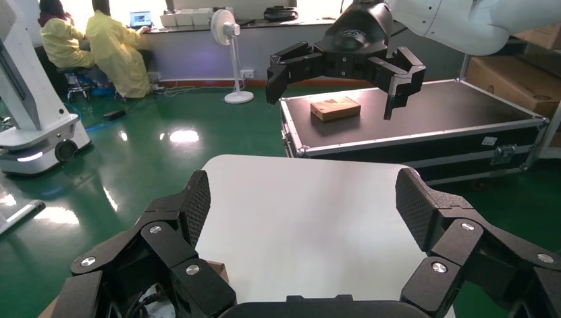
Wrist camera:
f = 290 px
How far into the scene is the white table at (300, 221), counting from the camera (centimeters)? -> 62.8 cm
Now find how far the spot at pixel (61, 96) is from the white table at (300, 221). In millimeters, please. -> 3961 mm
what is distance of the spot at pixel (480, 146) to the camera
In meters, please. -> 1.553 m
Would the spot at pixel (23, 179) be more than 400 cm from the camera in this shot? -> No
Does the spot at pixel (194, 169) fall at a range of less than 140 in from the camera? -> Yes
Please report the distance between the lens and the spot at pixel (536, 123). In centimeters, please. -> 152.7 cm
